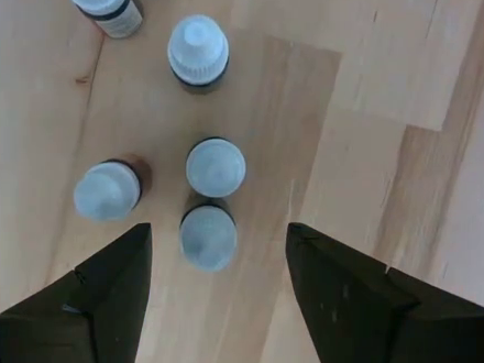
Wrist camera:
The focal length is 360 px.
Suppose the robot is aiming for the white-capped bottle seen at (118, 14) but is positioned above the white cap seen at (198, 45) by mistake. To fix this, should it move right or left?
left

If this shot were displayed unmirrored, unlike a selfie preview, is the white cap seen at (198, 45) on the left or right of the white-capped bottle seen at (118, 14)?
right

